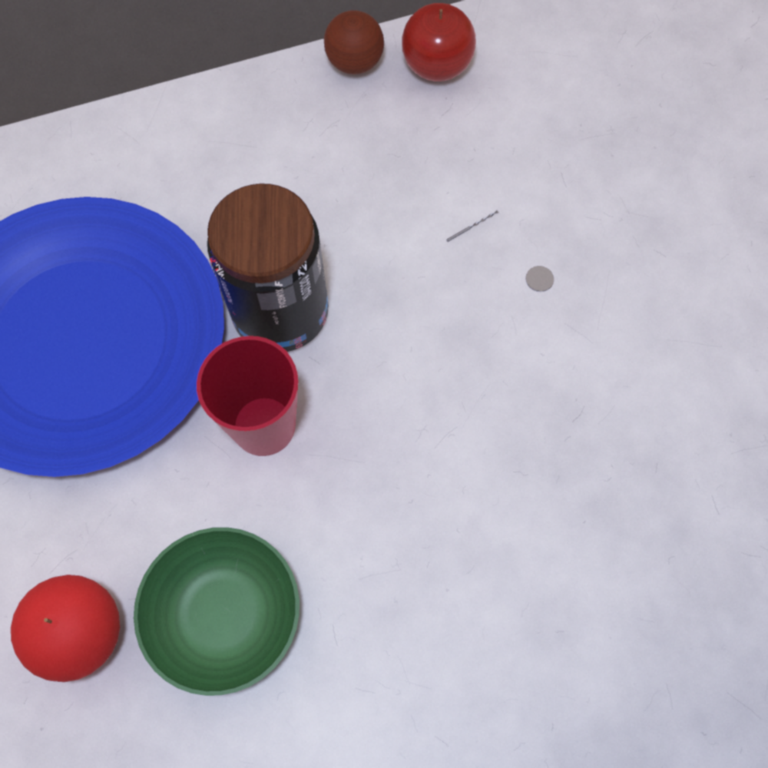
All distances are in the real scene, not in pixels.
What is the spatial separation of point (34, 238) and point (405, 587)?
44.3cm

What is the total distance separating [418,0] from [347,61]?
0.590 meters

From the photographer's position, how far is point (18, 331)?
2.726ft

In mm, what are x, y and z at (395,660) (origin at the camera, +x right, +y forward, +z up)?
(9, 737, -210)

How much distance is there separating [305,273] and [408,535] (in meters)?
0.223

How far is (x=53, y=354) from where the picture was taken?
0.823 meters

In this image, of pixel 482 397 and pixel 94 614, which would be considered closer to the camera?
pixel 94 614

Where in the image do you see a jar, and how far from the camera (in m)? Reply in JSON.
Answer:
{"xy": [269, 264], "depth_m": 0.697}

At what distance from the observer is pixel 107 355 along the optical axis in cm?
82.3

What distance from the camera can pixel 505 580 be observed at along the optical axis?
0.758 meters

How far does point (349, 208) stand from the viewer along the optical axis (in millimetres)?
877

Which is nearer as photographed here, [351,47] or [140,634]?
[140,634]

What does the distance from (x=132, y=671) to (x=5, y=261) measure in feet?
1.216

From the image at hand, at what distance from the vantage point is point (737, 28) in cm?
94.6

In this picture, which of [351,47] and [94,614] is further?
[351,47]

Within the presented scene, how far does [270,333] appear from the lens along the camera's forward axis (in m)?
0.784

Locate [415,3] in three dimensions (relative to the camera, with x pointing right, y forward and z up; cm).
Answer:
(4.7, 141.8, 55.7)

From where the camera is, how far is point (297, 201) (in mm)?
716
